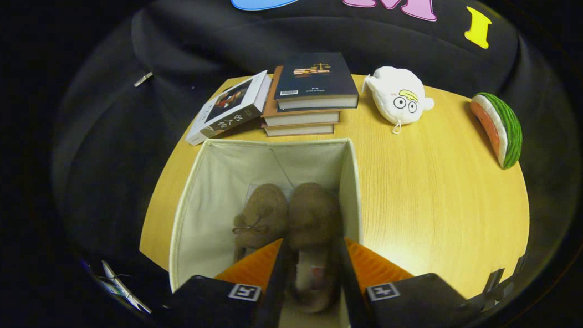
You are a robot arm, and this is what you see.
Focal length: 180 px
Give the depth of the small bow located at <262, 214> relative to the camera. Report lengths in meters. About 0.262 m from the camera.
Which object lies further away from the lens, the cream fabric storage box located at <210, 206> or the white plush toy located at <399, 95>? The white plush toy is further away.
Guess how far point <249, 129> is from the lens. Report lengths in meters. The camera is 0.465 m from point <249, 129>.
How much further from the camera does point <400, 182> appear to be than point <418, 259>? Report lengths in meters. My estimate is 0.095 m.
